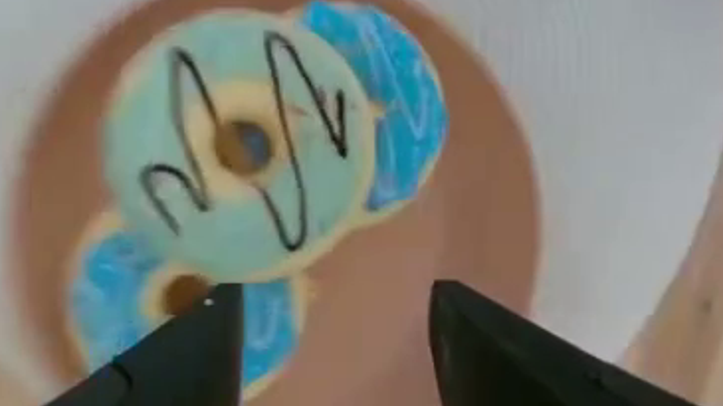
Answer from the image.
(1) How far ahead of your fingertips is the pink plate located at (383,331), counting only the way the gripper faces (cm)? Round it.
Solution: approx. 12 centimeters
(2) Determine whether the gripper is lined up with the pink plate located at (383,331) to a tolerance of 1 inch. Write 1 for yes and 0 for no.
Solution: 0
